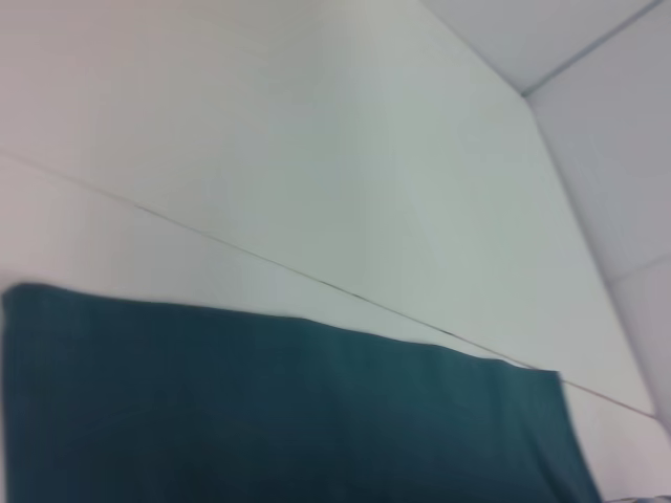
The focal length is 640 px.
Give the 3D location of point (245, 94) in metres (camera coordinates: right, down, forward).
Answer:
(-0.062, -0.122, 0.484)

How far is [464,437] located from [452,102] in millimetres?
488

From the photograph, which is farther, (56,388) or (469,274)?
(469,274)

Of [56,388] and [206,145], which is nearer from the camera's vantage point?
[56,388]

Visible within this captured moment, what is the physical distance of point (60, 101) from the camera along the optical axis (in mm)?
348

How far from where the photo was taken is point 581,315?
803mm

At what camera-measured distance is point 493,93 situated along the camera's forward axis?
0.992 metres

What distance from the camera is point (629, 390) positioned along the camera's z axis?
801 millimetres

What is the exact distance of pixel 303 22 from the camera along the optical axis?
24.31 inches

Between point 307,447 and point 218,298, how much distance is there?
0.097 meters

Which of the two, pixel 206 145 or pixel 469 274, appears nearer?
pixel 206 145

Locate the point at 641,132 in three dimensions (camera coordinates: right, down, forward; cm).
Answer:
(46.4, -18.3, 95.8)

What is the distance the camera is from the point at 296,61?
1.866ft

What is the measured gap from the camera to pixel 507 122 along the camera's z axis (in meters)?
0.979

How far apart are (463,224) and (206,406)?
41.8 centimetres

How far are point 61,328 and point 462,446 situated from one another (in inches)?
11.85

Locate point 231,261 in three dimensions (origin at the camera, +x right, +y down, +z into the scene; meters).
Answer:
(-0.059, 0.003, 0.384)

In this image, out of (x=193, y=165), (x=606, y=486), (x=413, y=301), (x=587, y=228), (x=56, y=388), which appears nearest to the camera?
(x=56, y=388)

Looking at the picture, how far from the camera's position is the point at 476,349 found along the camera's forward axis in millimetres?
556

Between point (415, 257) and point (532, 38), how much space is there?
632 millimetres

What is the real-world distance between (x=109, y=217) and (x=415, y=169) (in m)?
0.379

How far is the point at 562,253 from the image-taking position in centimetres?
87.1

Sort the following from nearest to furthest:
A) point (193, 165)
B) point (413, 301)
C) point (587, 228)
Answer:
point (193, 165) → point (413, 301) → point (587, 228)
